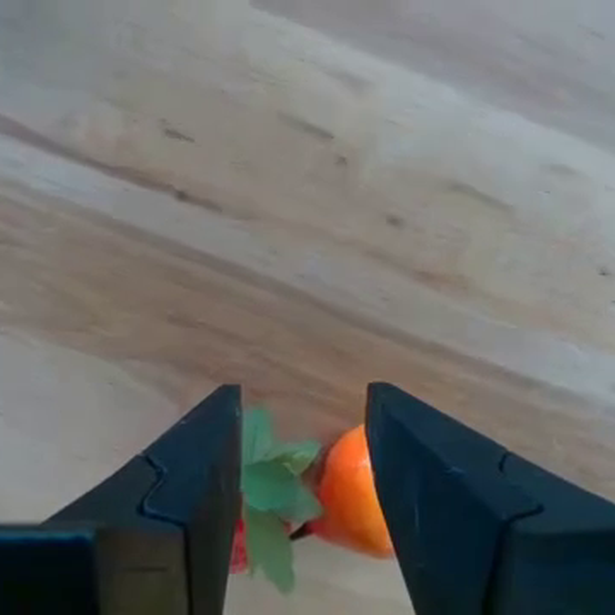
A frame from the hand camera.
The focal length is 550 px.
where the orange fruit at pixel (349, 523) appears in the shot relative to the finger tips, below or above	below
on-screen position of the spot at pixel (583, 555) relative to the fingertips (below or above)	below
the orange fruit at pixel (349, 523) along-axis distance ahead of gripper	0.3 inches
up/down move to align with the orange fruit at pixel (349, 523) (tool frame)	down 1.5 inches
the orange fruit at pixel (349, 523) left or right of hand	right
